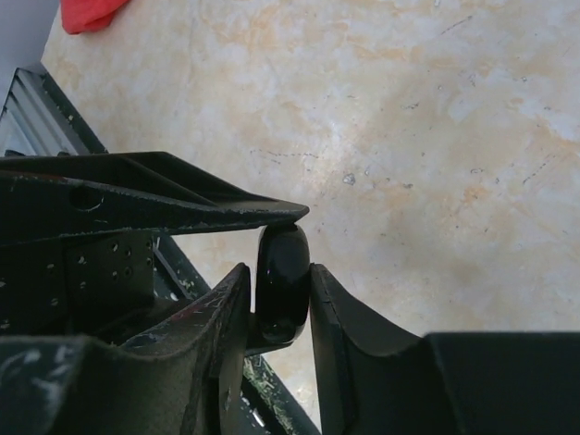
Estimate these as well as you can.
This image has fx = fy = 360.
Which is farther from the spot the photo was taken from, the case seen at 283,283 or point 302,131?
Point 302,131.

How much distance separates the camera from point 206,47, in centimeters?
35.1 cm.

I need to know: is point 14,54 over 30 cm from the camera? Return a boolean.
True

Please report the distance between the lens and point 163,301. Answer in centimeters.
18.5 cm.

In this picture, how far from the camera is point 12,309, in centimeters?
11.8 cm.

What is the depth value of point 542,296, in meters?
0.205 m.

